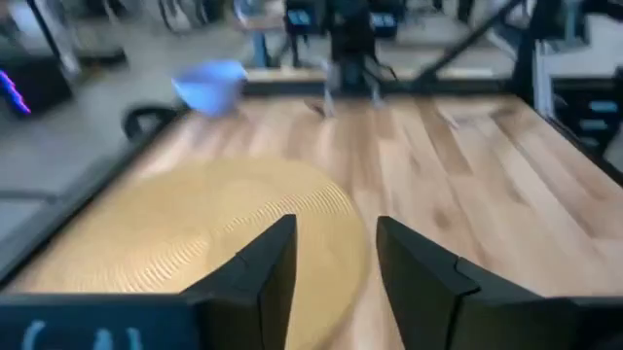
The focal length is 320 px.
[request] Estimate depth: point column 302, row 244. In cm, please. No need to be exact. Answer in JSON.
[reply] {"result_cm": 37}
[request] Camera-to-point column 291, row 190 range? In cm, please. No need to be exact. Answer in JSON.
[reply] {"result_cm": 46}
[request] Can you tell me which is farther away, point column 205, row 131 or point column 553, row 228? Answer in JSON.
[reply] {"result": "point column 205, row 131"}
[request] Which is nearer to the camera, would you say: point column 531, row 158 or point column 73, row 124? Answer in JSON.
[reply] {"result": "point column 531, row 158"}
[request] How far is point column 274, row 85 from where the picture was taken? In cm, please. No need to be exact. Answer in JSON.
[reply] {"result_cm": 78}
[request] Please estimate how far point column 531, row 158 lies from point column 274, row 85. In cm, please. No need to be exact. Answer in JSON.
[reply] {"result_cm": 56}
